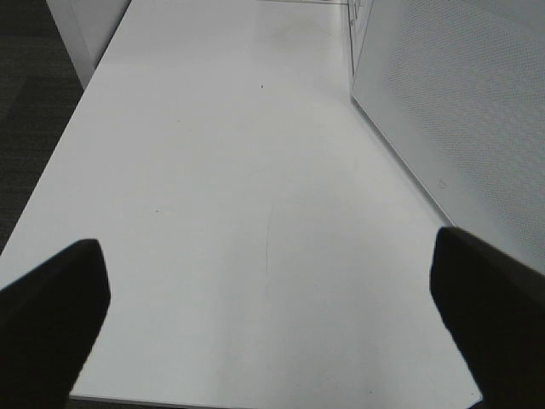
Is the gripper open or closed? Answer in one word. Open
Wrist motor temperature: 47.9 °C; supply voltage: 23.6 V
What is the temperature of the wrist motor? The wrist motor temperature is 47.9 °C.
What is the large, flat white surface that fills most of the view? It looks like the top of a white table or desk.
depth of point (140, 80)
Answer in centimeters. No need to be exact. 57 cm
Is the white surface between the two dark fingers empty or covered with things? It is empty apart from a few small marks and specks.
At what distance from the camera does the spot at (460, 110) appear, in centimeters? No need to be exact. 36 cm
